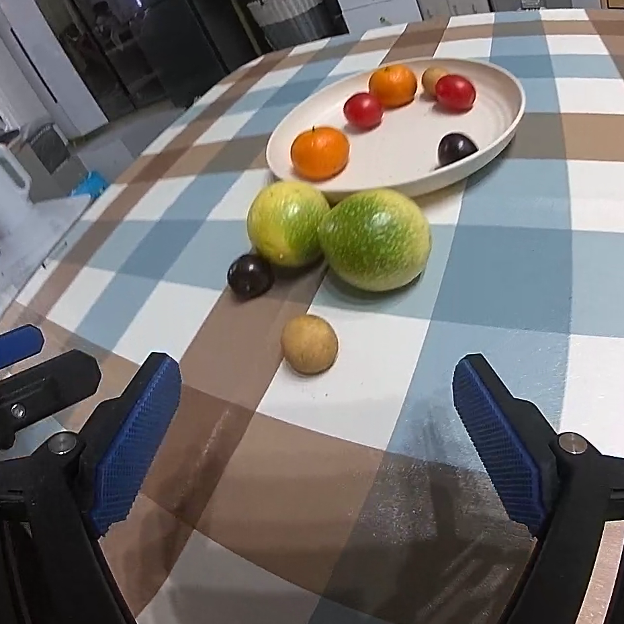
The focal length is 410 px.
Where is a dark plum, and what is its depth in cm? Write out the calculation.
Location: (249, 276)
Endpoints: (236, 259), (264, 294)
Apparent span = sqrt((264 - 236)**2 + (294 - 259)**2) = 45 px
Actual span ~ 2.6 cm
Distance from the camera = focal length * actual span / apparent span = 410 * 2.6 / 45 = 23.7 cm
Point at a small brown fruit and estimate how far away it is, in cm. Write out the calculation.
Location: (309, 344)
Endpoints: (302, 314), (317, 375)
Apparent span = sqrt((317 - 302)**2 + (375 - 314)**2) = 63 px
Actual span ~ 2.8 cm
Distance from the camera = focal length * actual span / apparent span = 410 * 2.8 / 63 = 18.2 cm
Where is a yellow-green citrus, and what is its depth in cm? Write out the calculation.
Location: (288, 224)
Endpoints: (278, 267), (294, 182)
Apparent span = sqrt((294 - 278)**2 + (267 - 182)**2) = 86 px
Actual span ~ 4.7 cm
Distance from the camera = focal length * actual span / apparent span = 410 * 4.7 / 86 = 22.4 cm
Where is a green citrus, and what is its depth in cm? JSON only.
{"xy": [375, 240], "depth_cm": 17.9}
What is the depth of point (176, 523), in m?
0.152
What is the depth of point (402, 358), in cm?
17.8
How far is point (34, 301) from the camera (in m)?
0.358
